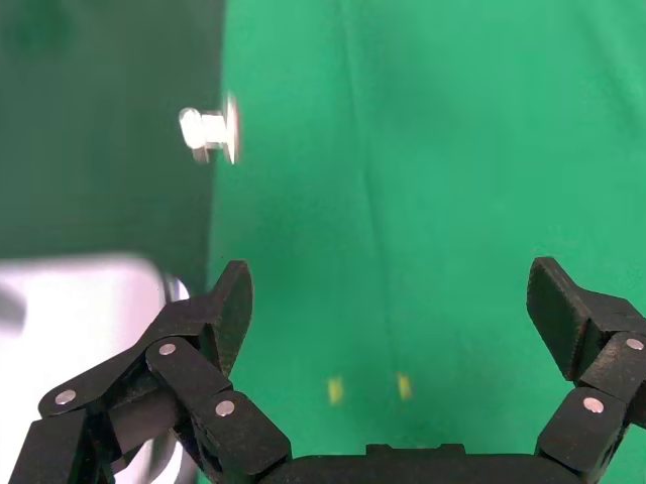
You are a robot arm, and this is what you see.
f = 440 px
Is the distance from the camera to the spot at x=519, y=361 smaller than the distance from the camera to the spot at x=228, y=105? Return JSON. -> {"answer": true}
Is the distance from the camera to the spot at x=551, y=79 smaller than the distance from the camera to the spot at x=59, y=87? Return JSON. -> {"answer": true}
Is the distance from the camera to the spot at x=301, y=308 smaller than the distance from the camera to the spot at x=528, y=72? Return JSON. -> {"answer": true}
At what distance from the camera does the spot at x=237, y=216 appear? Give it in cm. Return JSON. -> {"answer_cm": 49.3}
How far apart are the spot at x=228, y=105 and the spot at x=528, y=72 in real space, point to point? Give it in cm. Return JSON. -> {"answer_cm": 37.1}
I'm wondering how far the spot at x=301, y=308 is from the spot at x=237, y=216. Give it in cm. Return JSON. -> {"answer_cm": 12.8}
how far between the spot at x=551, y=79 and the spot at x=519, y=361
Give it in cm. Return JSON. -> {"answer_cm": 34.6}
